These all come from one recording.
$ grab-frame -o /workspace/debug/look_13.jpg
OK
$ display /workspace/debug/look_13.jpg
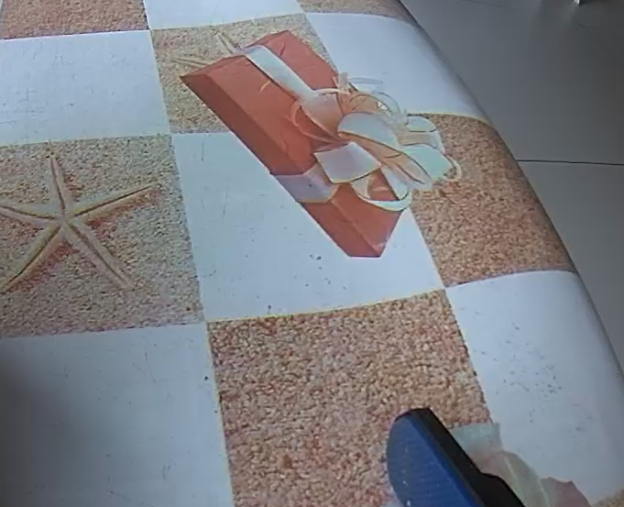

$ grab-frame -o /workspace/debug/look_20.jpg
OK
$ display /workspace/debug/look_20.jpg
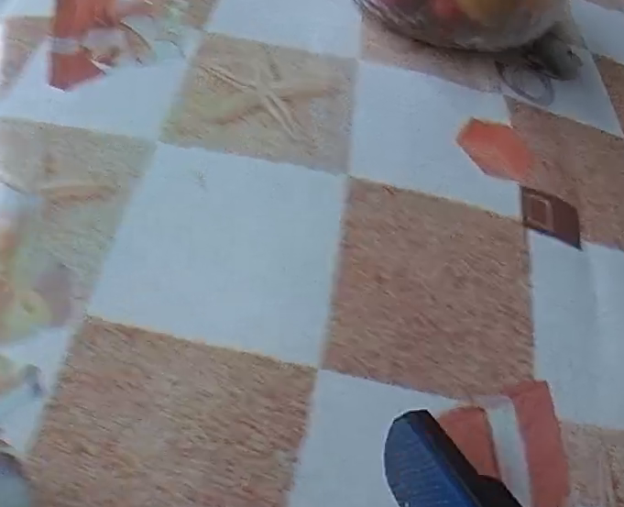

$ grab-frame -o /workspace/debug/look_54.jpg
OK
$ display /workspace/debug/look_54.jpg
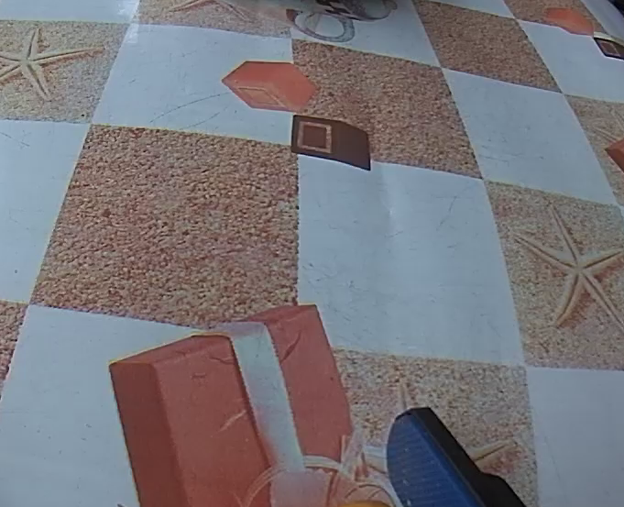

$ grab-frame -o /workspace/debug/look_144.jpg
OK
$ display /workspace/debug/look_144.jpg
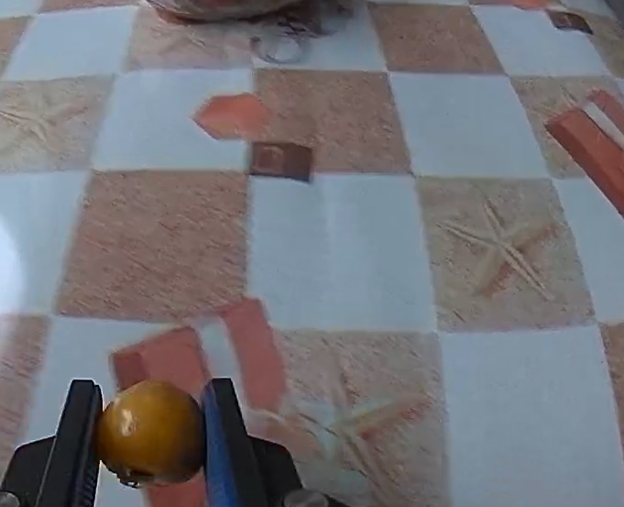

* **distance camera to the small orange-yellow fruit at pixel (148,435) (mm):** 102
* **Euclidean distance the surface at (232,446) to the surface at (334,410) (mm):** 72
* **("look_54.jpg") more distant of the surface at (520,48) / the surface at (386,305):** surface at (520,48)
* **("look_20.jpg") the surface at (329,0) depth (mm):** 240
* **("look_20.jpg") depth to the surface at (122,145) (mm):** 172
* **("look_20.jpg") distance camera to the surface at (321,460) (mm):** 128
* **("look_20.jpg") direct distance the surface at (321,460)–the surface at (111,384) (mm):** 55
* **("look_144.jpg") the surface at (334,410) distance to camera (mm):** 162
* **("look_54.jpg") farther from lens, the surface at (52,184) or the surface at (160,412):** surface at (52,184)
